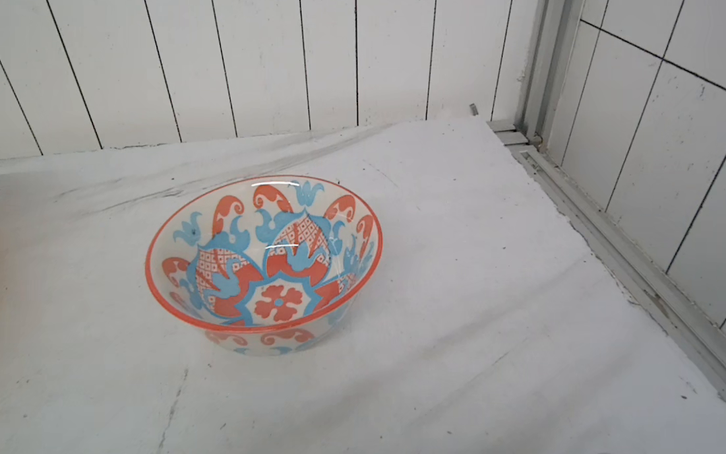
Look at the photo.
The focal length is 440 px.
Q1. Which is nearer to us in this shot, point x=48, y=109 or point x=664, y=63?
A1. point x=664, y=63

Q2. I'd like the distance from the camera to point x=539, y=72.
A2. 45.0 cm

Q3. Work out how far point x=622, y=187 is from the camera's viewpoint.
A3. 36.7 cm

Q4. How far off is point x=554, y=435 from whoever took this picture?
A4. 21.1 cm

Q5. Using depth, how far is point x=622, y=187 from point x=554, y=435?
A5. 23.5 cm

